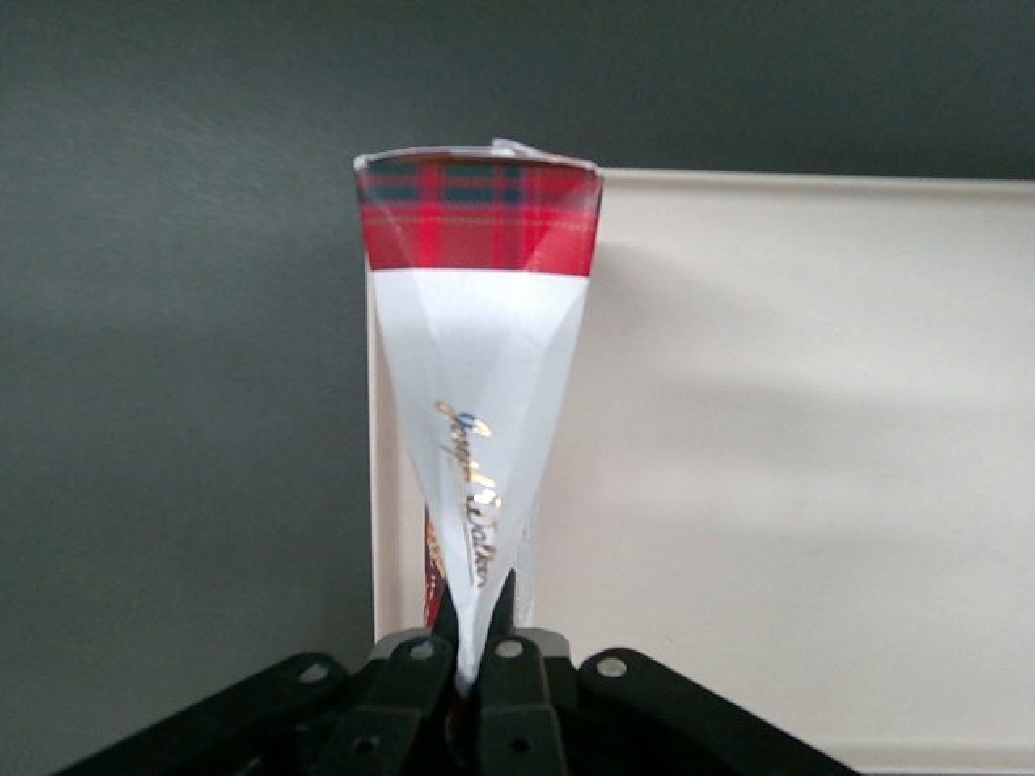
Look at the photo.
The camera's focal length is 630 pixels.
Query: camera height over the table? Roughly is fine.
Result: Around 272 mm
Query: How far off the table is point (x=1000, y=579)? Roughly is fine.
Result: Around 0 mm
